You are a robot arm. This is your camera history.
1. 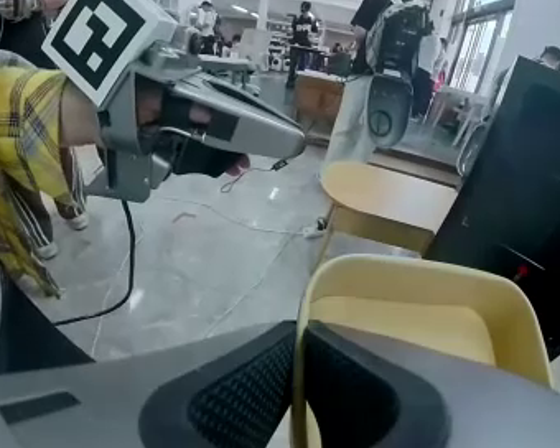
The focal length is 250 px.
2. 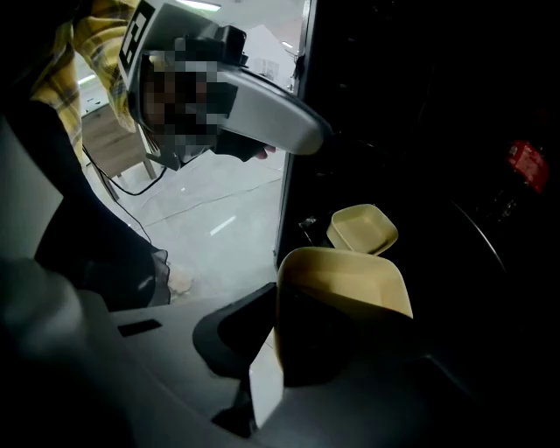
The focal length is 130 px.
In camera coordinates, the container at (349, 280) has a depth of 14.2 cm.
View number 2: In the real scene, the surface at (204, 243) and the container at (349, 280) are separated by 50.6 cm, point to point.
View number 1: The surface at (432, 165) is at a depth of 219.9 cm.
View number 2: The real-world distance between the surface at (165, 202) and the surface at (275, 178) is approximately 64.8 cm.
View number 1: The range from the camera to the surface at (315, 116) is 185.9 cm.
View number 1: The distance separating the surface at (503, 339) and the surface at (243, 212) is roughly 118.0 cm.
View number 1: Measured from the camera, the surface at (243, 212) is 124.9 cm away.
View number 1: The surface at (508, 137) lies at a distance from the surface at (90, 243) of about 138.8 cm.
